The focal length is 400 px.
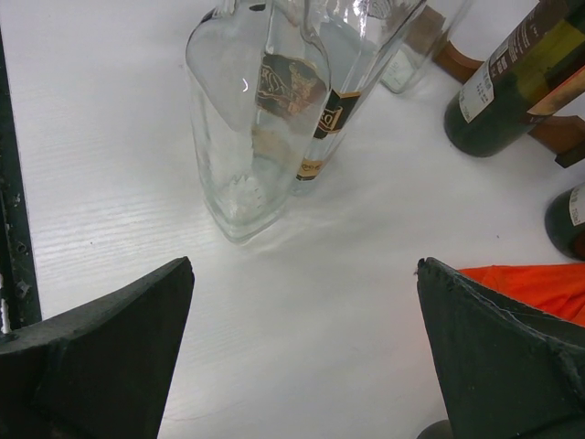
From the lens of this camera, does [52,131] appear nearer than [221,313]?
No

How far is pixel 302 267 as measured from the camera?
334mm

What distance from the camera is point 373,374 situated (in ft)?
1.038

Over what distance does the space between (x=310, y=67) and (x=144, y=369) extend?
128mm

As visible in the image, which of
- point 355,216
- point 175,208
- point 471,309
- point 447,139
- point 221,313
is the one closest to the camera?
point 471,309

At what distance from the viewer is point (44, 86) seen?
1.144 ft

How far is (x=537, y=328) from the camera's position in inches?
3.09

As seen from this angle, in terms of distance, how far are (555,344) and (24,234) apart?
0.350 meters

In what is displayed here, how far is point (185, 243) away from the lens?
0.325 meters

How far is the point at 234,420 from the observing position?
0.290 meters

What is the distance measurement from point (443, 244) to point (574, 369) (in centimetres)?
31.9

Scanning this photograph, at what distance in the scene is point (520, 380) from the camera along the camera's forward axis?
75 millimetres

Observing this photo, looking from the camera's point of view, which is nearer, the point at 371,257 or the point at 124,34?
the point at 371,257

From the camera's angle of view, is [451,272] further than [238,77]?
No

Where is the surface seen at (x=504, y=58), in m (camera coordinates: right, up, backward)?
(0.170, 0.129, -0.310)

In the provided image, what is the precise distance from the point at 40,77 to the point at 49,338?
1.168ft

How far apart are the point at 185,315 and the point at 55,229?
0.226 m

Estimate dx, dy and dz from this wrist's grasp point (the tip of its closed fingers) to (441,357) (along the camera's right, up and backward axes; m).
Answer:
(0.042, -0.026, 0.029)

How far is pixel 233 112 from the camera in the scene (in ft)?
0.554

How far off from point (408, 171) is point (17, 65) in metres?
0.364

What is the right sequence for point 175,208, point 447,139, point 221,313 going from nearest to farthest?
point 221,313 → point 175,208 → point 447,139

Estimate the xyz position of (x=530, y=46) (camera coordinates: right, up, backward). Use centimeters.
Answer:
(17.7, 12.8, -28.4)

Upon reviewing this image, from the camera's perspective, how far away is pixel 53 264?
30.5 centimetres

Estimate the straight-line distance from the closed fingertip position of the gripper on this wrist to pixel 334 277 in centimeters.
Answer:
19.2

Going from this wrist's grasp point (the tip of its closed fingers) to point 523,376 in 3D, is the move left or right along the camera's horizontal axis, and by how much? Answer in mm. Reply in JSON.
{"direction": "right", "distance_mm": 40}

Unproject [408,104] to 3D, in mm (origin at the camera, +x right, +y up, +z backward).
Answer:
(121, 119, -407)

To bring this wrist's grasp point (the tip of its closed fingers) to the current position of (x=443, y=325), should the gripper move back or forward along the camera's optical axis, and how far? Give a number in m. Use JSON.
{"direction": "back", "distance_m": 0.031}
